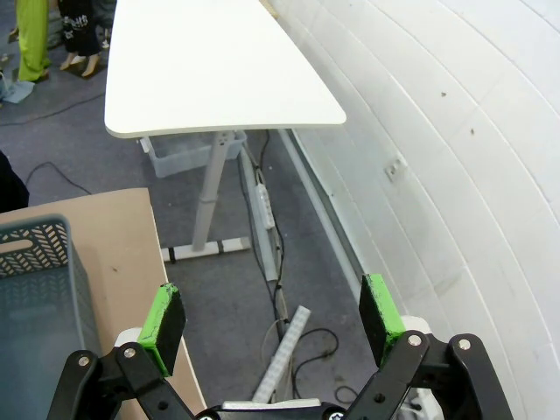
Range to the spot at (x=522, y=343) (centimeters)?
Maybe 81.8 centimetres.
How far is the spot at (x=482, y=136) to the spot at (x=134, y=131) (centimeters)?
Straight line: 102.4 centimetres.
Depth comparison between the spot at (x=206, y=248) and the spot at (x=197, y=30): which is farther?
It would be the spot at (x=206, y=248).
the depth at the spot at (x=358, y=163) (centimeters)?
153.5 centimetres from the camera.
